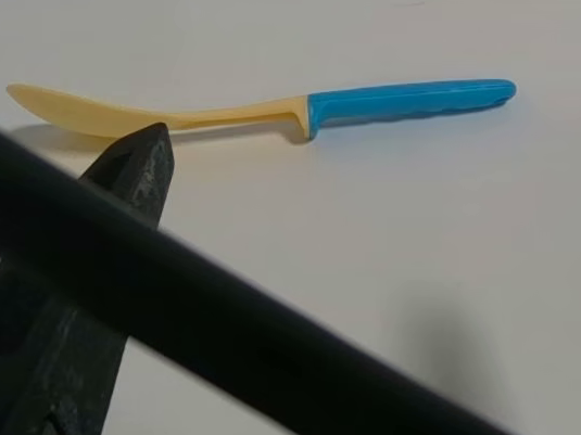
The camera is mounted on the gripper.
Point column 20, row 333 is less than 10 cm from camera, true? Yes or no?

yes

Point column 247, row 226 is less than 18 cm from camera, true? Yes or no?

no

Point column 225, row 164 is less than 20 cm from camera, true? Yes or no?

no

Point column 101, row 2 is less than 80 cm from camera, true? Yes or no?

yes

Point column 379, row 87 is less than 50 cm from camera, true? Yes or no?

yes

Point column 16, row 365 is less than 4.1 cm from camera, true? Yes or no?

no

